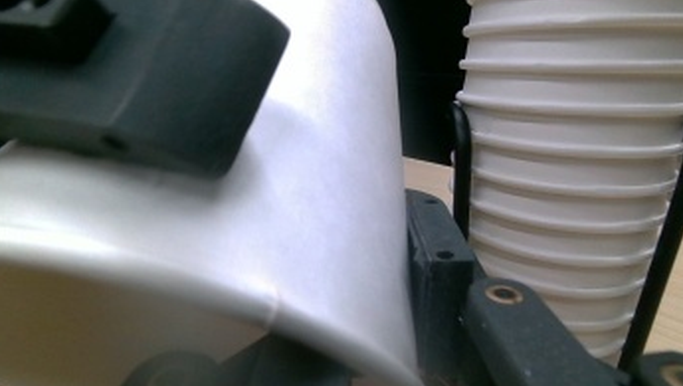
The dented side wall at x=228, y=238 closer than the spot at pixel x=507, y=58? Answer yes or no. yes
Tell me how far into the scene the spot at pixel x=519, y=54 sits, measured from the camera. A rough figure will do. 15 cm
Out of the held cup at x=311, y=159 and the spot at pixel x=513, y=163, which one is the farther away? the spot at pixel x=513, y=163
Tell me the distance from the viewpoint to the spot at pixel x=163, y=379. A rough figure will do. 5 cm
